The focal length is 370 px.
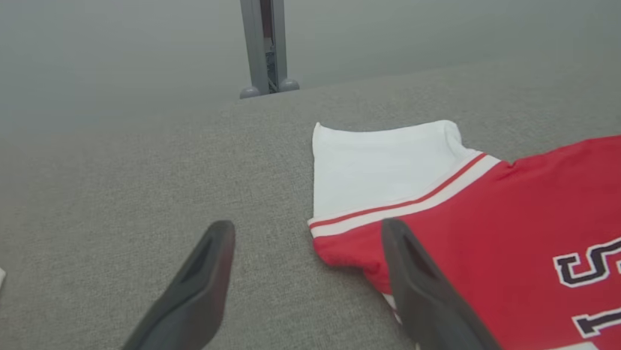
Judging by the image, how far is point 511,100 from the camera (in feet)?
1.244

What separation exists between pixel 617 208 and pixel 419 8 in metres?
0.530

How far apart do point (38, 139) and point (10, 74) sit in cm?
30.0

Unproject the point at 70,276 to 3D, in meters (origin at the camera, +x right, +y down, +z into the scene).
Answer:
(-0.148, 0.062, 0.222)

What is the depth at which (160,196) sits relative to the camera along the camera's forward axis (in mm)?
274

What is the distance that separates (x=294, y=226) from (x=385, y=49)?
0.553 m

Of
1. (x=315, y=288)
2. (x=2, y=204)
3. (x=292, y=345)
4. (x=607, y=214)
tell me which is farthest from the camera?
(x=2, y=204)

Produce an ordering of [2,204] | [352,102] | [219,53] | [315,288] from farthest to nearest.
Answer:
[219,53] → [352,102] → [2,204] → [315,288]

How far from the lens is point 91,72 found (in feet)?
1.939

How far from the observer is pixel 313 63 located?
0.691 metres

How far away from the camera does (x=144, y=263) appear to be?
226 millimetres

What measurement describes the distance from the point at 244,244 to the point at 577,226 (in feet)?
0.722

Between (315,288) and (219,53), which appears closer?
(315,288)

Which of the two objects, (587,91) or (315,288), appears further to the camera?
(587,91)

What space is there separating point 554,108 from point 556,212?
16.8cm

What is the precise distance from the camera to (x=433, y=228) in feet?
0.771

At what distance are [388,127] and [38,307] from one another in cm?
29.0

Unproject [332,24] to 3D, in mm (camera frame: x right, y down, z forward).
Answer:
(38, -260, 654)

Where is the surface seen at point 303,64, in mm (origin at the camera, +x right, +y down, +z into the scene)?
(-13, -201, 686)

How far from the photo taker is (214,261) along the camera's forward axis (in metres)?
0.085

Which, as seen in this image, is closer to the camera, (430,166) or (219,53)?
(430,166)

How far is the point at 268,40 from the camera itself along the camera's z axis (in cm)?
64.7

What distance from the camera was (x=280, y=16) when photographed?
2.051 ft
